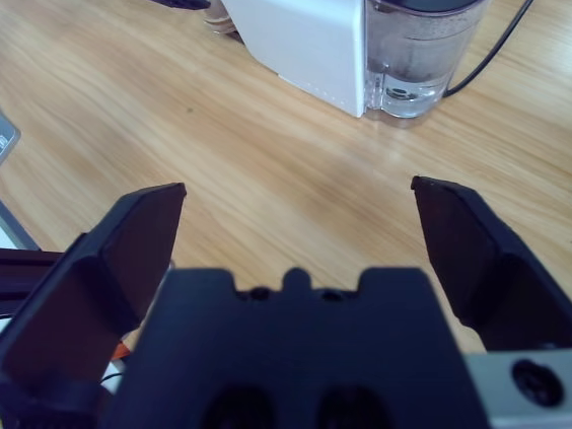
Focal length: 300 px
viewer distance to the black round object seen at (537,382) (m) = 0.05
